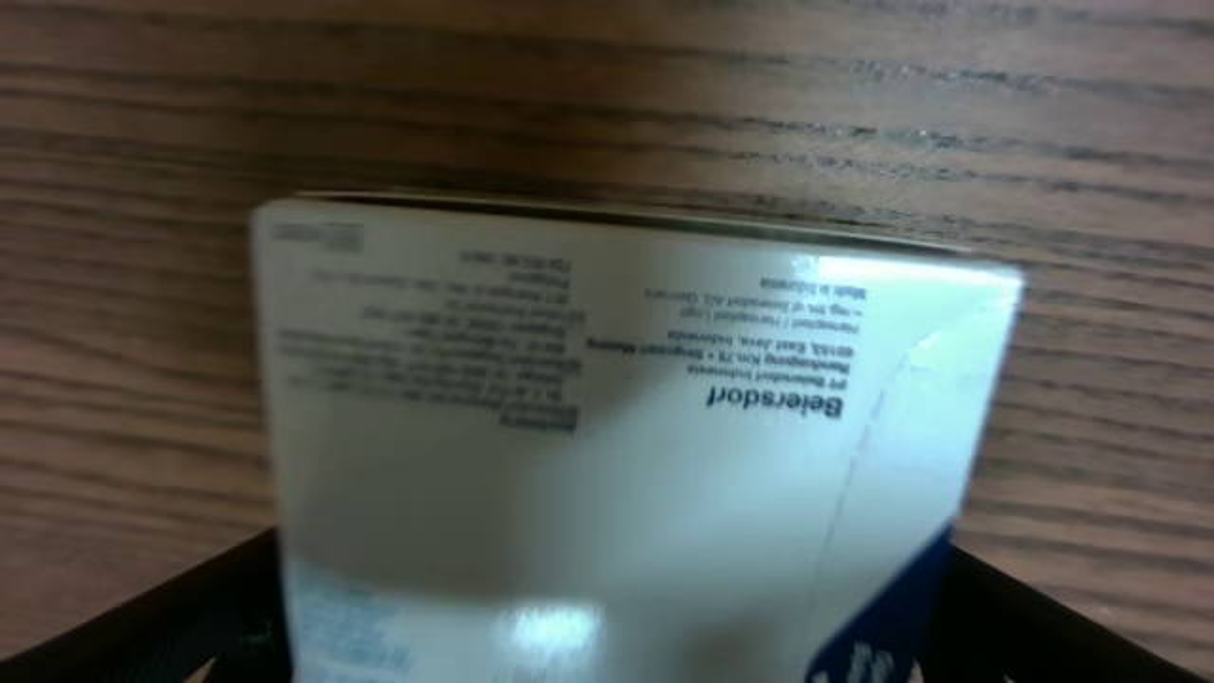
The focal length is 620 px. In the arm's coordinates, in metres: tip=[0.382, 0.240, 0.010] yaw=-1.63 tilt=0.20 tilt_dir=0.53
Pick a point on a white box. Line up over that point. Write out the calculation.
White box: at (626, 414)
Spot straight below the gripper: (602, 560)
Offset right in the picture ~ 0.004 m
Offset up in the picture ~ 0.033 m
Picture right, in the arm's axes = (cos(yaw), sin(yaw)) = (cos(-1.63), sin(-1.63)) = (-0.059, -0.998)
Picture up, in the arm's axes = (-sin(yaw), cos(yaw)) = (0.998, -0.059)
Move = offset right * picture right + offset up * picture up = 0.004 * (-0.059, -0.998) + 0.033 * (0.998, -0.059) = (0.033, -0.006) m
Goal = tip + move = (0.382, 0.240) + (0.033, -0.006) = (0.415, 0.234) m
Distance to move = sqrt(0.033**2 + (-0.006)**2) = 0.034 m
Lined up before moving (within 0.02 m)? 0.034 >= 0.02, so no
